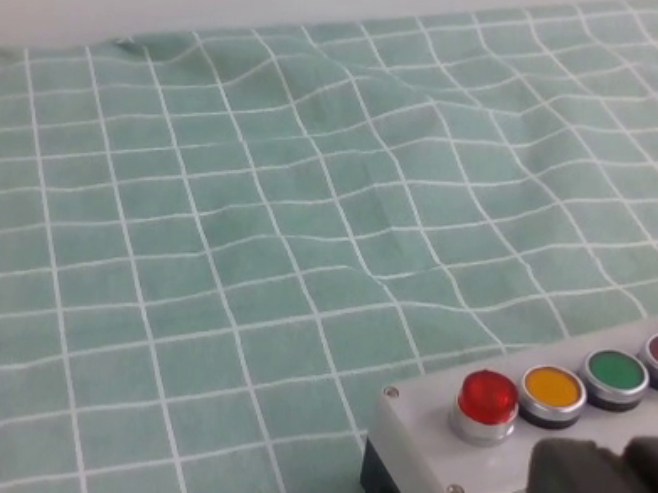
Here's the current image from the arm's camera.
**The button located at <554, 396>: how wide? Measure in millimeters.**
Probably around 28 mm.

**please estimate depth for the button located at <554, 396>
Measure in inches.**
About 17.5 in.

